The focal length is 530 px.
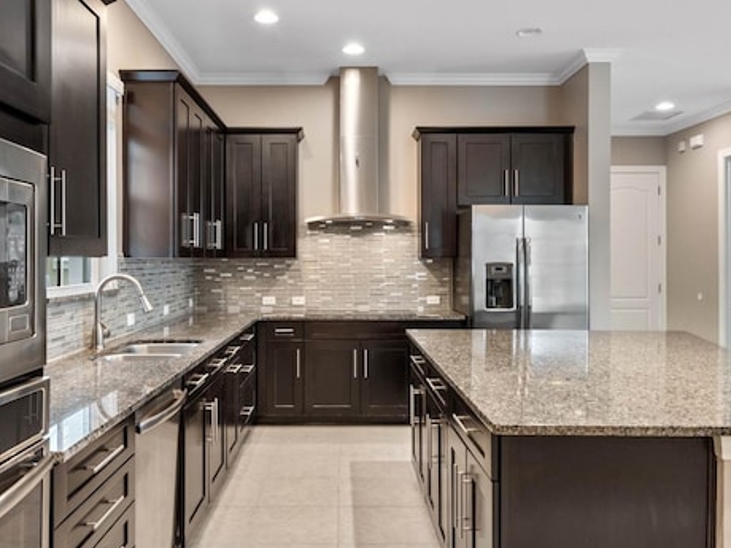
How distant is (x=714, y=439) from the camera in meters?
1.56

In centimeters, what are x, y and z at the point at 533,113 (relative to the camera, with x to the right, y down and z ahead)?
(154, -148, 493)

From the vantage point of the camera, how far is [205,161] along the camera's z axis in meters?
3.78

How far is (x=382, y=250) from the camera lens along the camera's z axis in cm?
492

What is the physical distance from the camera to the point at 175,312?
166 inches

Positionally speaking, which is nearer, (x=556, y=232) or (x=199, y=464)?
(x=199, y=464)

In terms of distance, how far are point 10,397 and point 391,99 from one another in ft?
14.4

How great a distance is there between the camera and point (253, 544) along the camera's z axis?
263cm

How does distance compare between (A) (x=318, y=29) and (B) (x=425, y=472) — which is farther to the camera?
(A) (x=318, y=29)

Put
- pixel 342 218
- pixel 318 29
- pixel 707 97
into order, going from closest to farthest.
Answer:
pixel 318 29 < pixel 342 218 < pixel 707 97

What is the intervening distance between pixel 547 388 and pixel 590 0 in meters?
2.79

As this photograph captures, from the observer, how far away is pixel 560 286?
4233 mm

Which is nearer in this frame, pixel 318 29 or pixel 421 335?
pixel 421 335

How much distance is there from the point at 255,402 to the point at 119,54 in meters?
2.72

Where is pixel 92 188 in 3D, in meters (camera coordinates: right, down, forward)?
(-1.06, -0.33, 2.02)

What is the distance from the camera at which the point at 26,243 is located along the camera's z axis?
40.4 inches

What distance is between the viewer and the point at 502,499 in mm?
1540

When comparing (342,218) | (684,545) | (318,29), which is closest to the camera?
(684,545)

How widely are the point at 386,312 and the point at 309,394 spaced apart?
3.41ft

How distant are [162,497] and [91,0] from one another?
6.50ft

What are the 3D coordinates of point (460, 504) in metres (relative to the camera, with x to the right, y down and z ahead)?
(0.33, 0.82, 1.95)

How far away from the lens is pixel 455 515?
2087 millimetres

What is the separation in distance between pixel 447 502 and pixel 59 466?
5.11ft
